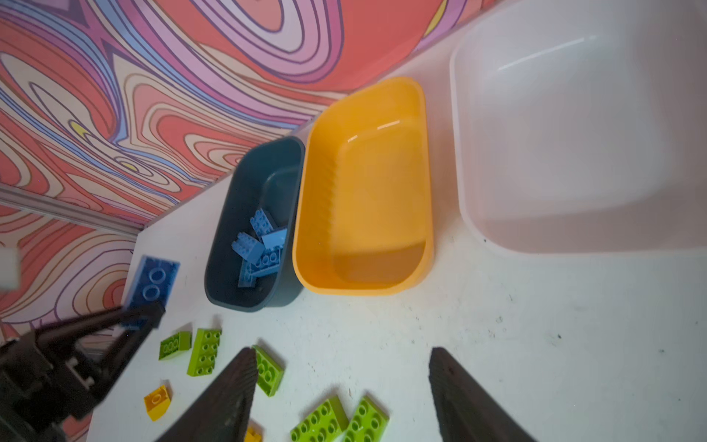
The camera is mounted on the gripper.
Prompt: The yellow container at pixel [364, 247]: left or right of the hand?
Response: right

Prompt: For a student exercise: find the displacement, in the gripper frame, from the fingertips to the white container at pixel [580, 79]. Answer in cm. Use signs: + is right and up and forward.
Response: +25.0, +9.5, +22.2

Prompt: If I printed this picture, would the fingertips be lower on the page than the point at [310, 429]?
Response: no

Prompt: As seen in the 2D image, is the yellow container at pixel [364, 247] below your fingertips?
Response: no

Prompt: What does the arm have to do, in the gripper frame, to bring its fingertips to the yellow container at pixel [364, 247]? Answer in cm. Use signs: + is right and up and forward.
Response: +3.6, -8.7, +21.0

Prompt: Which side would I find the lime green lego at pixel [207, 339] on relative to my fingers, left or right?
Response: left

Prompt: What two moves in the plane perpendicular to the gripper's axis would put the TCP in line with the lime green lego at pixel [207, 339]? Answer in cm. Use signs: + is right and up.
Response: -21.0, -25.6

